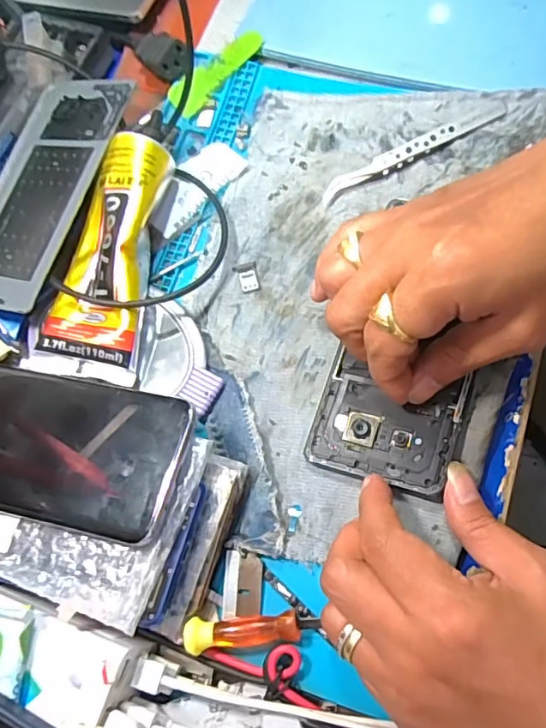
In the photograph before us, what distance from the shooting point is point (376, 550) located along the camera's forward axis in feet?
0.688

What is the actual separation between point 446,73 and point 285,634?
0.335 m

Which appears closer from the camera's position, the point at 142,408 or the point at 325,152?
the point at 142,408

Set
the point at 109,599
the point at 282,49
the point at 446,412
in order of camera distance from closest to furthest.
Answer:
the point at 109,599, the point at 446,412, the point at 282,49

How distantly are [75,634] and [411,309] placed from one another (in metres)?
0.211

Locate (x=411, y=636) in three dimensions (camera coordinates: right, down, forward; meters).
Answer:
(0.054, 0.108, 0.193)

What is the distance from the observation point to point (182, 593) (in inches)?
10.01

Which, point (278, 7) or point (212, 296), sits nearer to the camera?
point (212, 296)

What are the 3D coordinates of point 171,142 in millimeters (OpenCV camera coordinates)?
(-62, -136, 374)

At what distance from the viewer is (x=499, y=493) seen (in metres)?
0.258

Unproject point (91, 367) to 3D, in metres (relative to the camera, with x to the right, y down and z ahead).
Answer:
(-0.098, 0.005, 0.308)

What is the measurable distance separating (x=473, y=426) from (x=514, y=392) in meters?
0.034

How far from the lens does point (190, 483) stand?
257 mm

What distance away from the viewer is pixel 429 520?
0.830 ft

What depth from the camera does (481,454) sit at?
0.260 meters

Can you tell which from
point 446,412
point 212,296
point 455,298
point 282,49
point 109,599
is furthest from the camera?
point 282,49

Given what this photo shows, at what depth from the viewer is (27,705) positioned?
23.2cm

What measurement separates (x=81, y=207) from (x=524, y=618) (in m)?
0.312

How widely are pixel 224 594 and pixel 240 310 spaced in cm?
15.9

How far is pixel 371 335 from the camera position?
23.4cm

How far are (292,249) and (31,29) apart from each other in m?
0.257

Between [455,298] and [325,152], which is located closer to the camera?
[455,298]

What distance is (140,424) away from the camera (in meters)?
0.267
